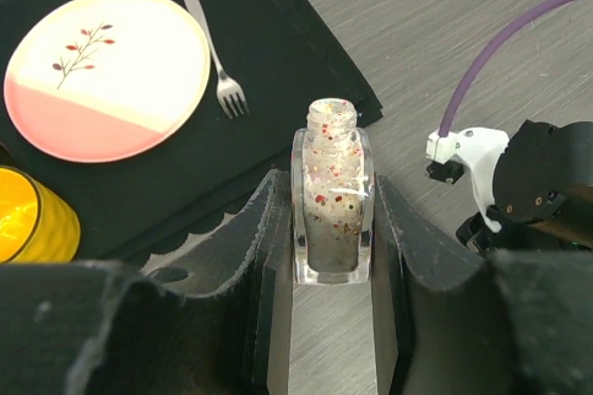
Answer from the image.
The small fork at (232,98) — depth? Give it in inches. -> Somewhere near 19.9 inches.
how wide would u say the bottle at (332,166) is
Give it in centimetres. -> The bottle at (332,166): about 2.0 centimetres.
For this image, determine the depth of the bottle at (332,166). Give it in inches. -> Its depth is about 4.6 inches.
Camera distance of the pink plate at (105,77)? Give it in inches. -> Somewhere near 19.9 inches.
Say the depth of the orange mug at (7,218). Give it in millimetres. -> Its depth is about 428 millimetres.
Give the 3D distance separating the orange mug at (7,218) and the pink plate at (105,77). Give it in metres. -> It comes to 0.164 metres.
